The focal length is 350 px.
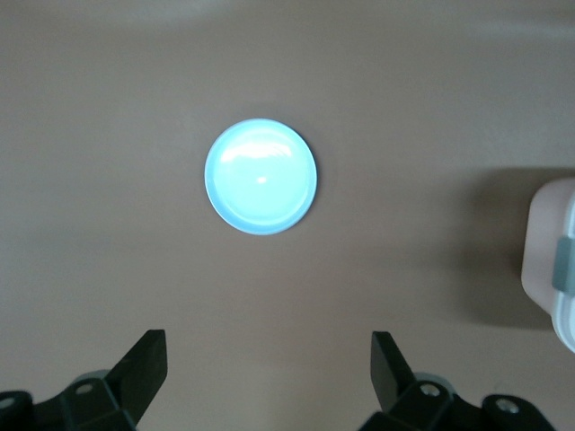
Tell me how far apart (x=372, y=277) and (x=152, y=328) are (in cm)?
41.7

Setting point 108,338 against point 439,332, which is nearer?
point 439,332

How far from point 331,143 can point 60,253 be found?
546 millimetres

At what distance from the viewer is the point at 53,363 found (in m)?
0.70

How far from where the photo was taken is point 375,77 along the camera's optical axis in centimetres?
53.3

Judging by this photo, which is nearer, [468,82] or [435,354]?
[468,82]

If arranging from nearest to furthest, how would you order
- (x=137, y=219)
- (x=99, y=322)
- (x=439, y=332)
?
(x=439, y=332), (x=137, y=219), (x=99, y=322)

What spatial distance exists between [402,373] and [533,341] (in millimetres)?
587

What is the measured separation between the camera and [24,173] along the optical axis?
0.64 metres

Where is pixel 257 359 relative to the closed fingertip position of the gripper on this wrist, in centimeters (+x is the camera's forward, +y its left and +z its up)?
(46.7, 5.0, -19.3)

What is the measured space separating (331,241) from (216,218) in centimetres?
20.1

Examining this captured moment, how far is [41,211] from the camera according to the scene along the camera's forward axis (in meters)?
0.65

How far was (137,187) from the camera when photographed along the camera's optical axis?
61.5 centimetres

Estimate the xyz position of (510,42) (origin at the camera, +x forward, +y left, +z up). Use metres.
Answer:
(0.501, -0.320, 0.257)

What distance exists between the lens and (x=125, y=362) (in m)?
0.12

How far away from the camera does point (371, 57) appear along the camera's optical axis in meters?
0.53

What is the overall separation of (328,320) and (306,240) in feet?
0.48

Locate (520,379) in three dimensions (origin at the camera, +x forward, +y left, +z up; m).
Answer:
(0.571, -0.381, -0.265)

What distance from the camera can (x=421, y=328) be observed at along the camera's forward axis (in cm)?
58.1

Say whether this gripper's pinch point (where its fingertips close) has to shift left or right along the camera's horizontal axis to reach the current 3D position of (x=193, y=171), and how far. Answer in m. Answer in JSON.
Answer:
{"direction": "left", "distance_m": 0.155}

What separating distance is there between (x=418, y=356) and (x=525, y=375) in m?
0.17

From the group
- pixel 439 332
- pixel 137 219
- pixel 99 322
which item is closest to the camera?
pixel 439 332

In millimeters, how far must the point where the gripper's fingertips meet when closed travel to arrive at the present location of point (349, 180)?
430

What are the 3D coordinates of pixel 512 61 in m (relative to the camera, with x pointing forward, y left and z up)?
(0.504, -0.325, 0.231)

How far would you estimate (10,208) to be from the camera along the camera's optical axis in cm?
65.6

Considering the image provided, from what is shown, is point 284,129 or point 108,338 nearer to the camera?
point 284,129

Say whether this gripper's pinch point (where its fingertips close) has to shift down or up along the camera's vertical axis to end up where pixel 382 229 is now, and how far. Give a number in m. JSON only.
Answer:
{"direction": "up", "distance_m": 0.046}
